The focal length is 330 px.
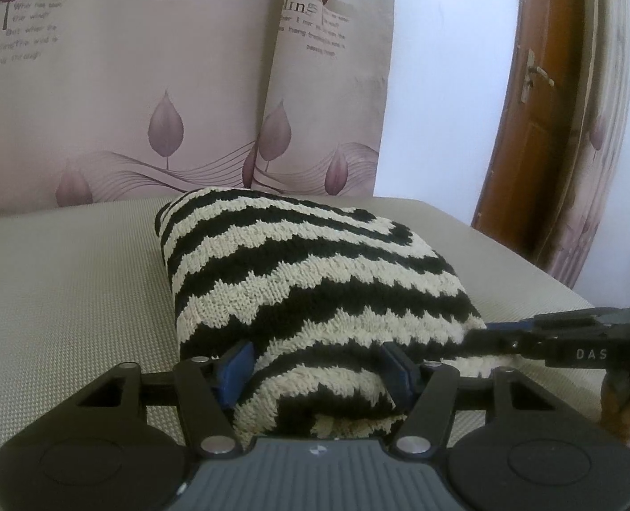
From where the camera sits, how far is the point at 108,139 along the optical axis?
0.373 m

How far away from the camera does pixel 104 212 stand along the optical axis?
0.369 metres

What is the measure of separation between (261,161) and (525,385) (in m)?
0.476

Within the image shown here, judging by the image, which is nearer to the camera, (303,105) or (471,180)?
(303,105)

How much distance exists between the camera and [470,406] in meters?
0.085

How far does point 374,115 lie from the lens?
0.564 meters

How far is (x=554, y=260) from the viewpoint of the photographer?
102.8cm

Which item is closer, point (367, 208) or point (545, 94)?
point (367, 208)

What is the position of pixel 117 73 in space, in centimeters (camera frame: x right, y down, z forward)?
(-25.9, -24.3, 33.6)

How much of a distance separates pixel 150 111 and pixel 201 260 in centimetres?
33.4

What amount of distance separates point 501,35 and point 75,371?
0.995 meters

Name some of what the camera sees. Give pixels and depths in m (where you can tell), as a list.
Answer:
- brown wooden door (535,142): 0.850 m
- black-and-cream zigzag knit garment (312,275)

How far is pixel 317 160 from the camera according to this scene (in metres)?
0.543

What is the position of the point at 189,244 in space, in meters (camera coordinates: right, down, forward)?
(-0.076, -0.007, 0.194)

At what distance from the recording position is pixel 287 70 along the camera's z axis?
1.362ft

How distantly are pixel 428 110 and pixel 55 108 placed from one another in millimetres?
667

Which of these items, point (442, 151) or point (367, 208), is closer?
point (367, 208)

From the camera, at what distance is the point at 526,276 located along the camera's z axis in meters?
0.426
